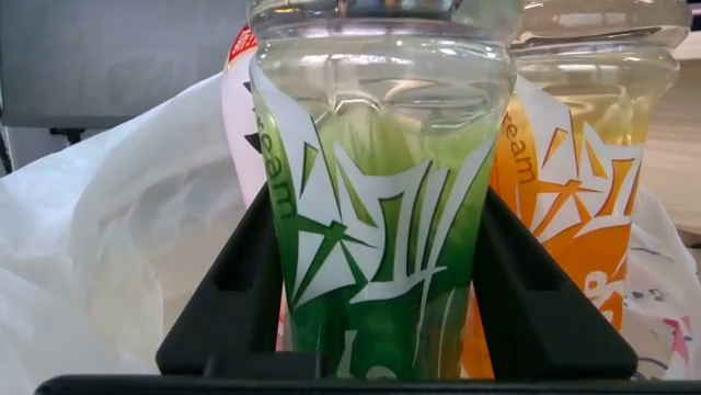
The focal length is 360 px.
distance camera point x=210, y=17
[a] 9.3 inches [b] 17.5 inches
b
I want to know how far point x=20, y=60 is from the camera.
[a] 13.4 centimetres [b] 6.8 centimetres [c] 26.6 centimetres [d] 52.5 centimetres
d
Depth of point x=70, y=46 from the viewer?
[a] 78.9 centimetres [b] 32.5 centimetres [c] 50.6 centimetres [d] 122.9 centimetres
c
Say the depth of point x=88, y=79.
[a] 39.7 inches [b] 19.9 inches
b
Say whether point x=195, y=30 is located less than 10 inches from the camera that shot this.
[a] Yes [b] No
b
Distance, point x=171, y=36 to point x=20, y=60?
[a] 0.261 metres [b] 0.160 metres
a
